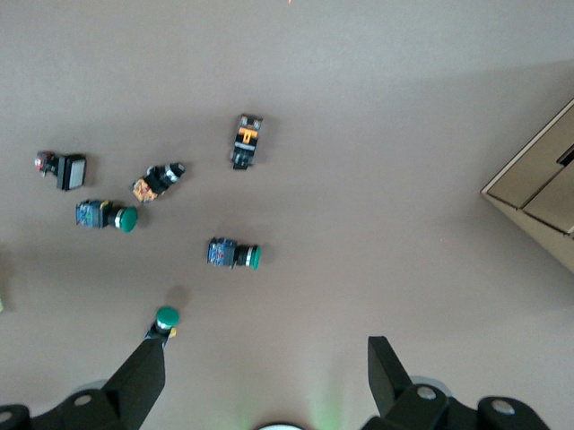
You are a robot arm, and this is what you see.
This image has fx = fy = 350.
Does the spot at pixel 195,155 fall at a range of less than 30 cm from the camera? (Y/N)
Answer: N
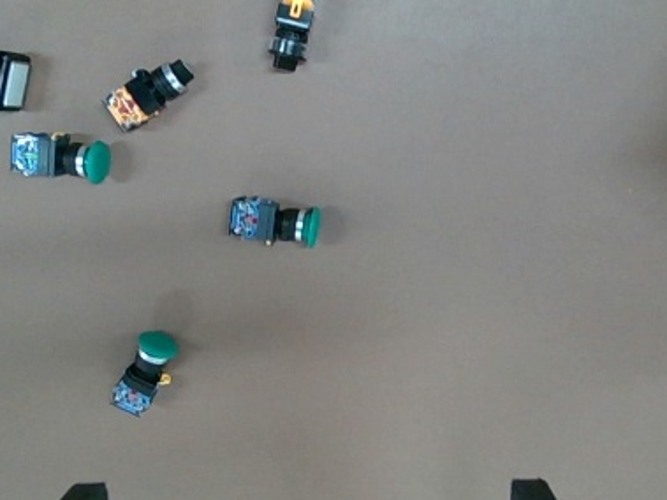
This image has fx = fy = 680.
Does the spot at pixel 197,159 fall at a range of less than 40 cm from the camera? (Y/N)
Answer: N
